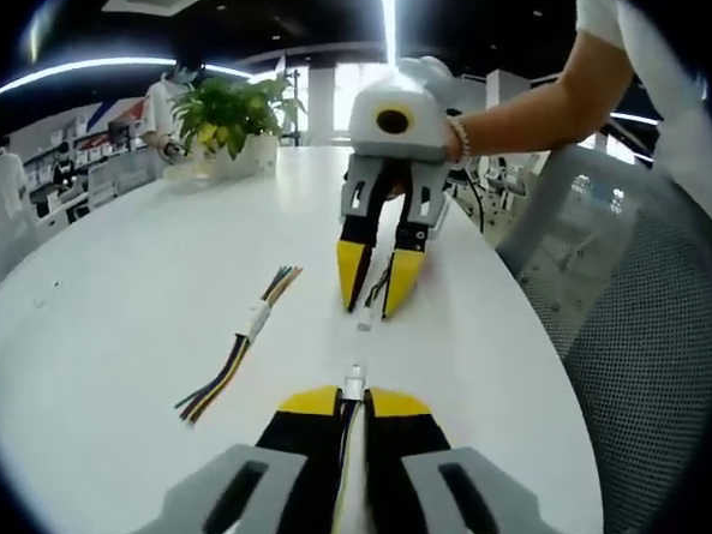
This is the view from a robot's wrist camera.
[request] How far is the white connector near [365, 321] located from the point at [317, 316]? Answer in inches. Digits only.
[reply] 1.4
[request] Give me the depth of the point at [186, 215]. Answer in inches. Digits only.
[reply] 15.0
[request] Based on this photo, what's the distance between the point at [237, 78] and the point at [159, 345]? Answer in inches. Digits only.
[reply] 260.1
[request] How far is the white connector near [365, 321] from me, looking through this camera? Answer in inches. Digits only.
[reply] 6.8
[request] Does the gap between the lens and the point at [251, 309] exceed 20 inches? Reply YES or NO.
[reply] NO
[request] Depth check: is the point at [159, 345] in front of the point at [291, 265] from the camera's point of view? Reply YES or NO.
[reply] YES
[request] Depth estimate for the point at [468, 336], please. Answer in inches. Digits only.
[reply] 6.3
